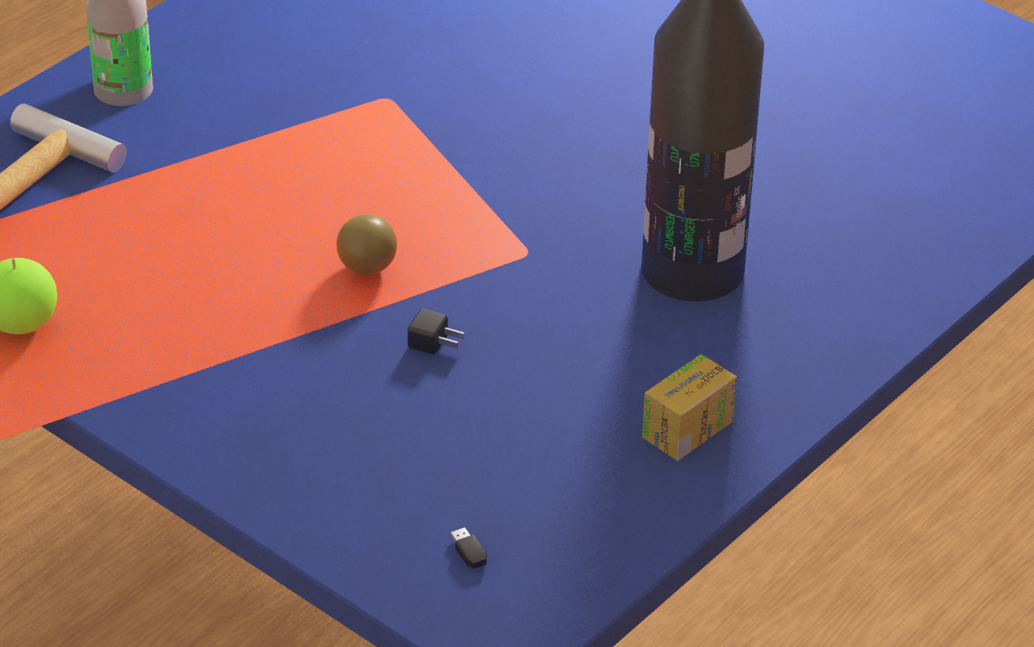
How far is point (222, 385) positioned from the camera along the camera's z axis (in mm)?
2309

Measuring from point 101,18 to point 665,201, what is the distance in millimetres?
555

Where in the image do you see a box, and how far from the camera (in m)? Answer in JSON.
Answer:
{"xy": [689, 407], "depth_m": 2.225}

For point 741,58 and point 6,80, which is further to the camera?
point 6,80

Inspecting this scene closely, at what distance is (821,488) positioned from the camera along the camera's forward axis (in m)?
3.605

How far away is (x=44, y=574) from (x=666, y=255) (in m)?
1.342

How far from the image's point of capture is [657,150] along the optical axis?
2323 mm

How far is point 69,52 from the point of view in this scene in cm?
430.3

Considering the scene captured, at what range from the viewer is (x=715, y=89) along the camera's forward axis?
2.259 meters

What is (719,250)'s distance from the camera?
7.770 feet

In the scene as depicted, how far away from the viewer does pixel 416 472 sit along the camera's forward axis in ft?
7.332

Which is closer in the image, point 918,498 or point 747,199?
point 747,199

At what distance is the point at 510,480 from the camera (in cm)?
223.0

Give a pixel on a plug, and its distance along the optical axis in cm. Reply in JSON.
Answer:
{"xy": [430, 331], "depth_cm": 232.9}

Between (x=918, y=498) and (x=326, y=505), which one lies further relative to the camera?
(x=918, y=498)

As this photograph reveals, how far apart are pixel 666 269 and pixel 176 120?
0.493 m

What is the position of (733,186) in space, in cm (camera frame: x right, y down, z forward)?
(17.6, -11.2, 233.0)

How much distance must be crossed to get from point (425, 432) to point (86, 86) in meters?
0.563

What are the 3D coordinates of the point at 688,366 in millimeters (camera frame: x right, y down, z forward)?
(136, 34, 2261)
